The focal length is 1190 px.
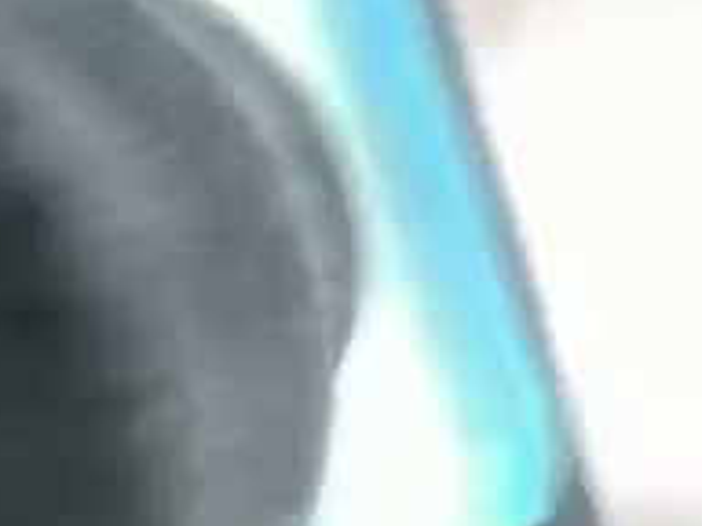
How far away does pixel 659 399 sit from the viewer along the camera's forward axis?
6.479 ft

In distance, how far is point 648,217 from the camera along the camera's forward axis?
2013mm

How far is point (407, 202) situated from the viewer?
285 millimetres

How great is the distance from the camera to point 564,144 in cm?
188.1

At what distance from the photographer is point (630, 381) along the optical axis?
6.319ft

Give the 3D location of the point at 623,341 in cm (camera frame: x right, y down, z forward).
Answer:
(42.5, 13.0, 193.0)

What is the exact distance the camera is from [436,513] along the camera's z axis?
1.018 feet

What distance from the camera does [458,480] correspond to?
0.313m

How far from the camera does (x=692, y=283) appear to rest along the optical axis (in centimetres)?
207.7

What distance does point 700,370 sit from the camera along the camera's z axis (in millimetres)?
2066
